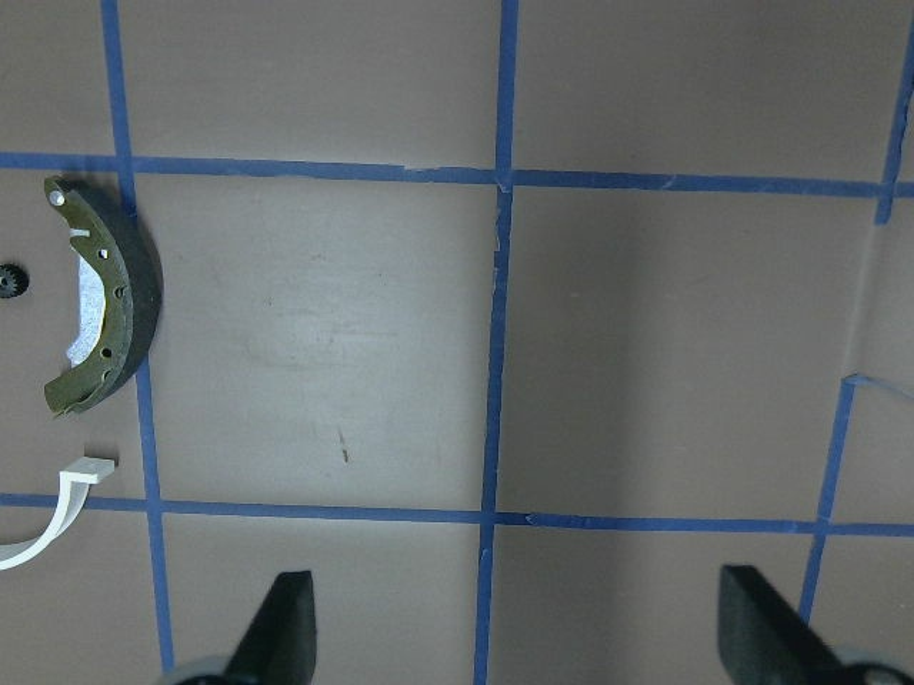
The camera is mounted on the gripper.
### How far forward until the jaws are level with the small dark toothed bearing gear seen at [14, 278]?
Around 274 mm.

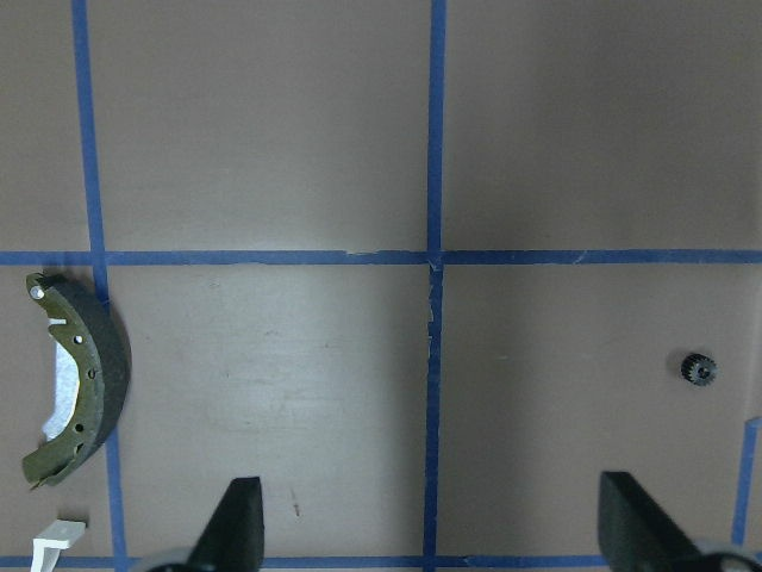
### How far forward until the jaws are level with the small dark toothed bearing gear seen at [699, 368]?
Around 238 mm.

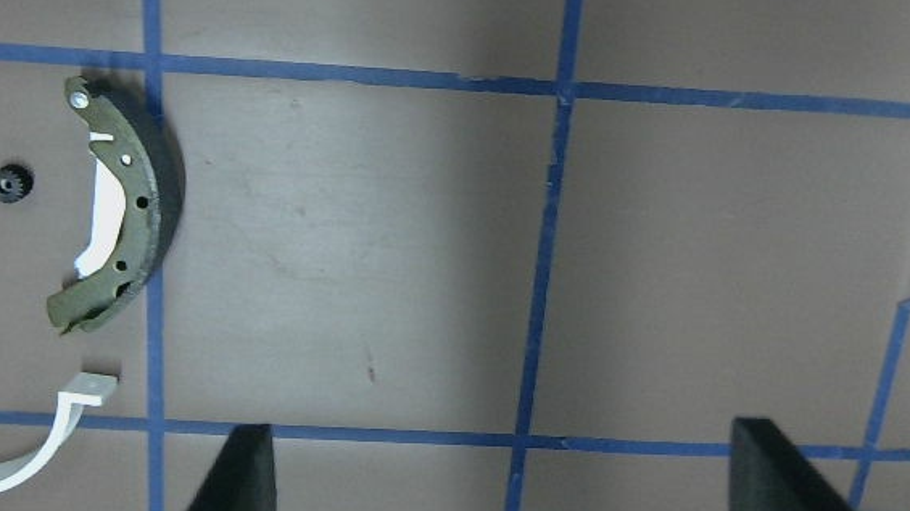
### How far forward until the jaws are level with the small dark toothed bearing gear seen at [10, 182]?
Around 273 mm.

